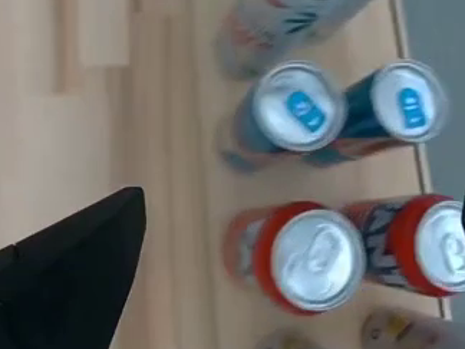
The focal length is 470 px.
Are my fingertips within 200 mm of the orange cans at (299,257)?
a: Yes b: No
a: Yes
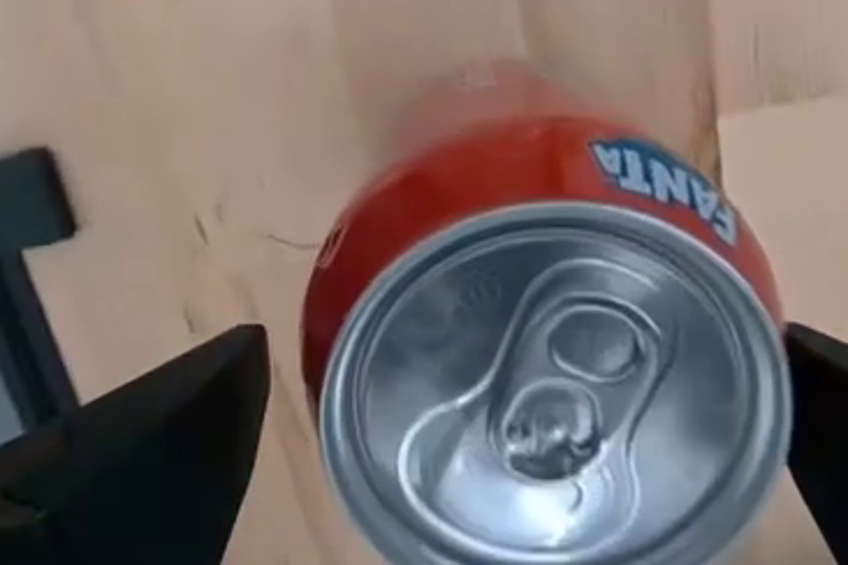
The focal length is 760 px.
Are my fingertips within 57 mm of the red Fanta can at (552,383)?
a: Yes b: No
a: Yes
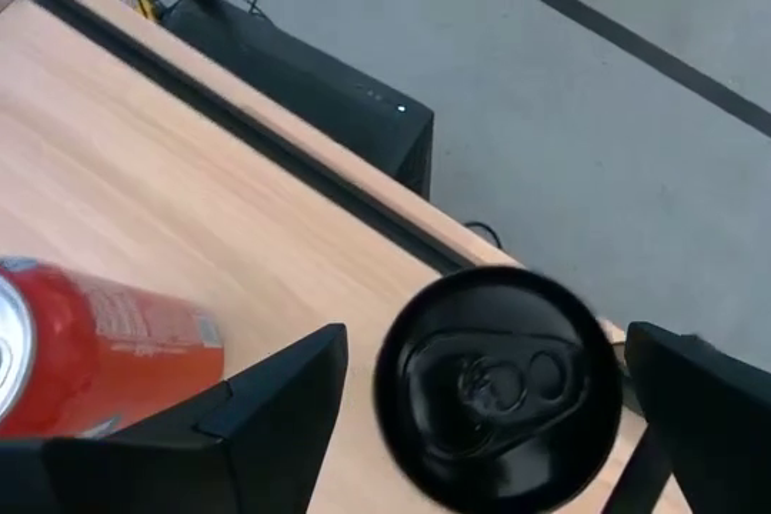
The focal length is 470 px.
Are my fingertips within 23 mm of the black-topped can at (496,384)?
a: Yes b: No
a: Yes
